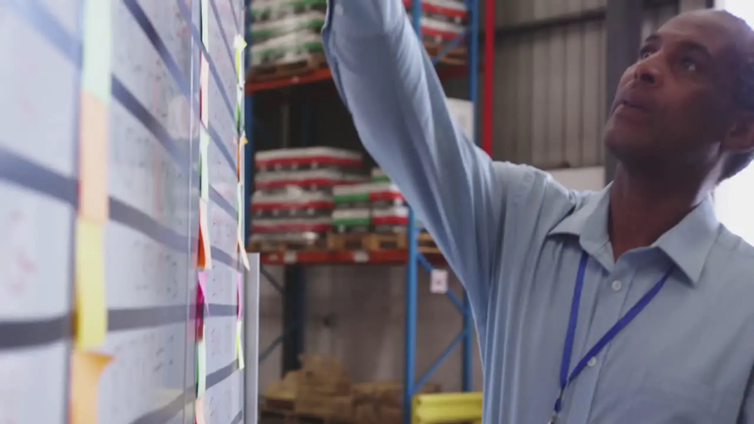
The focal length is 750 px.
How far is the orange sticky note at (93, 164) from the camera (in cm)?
66.7
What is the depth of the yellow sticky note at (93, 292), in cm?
65.4
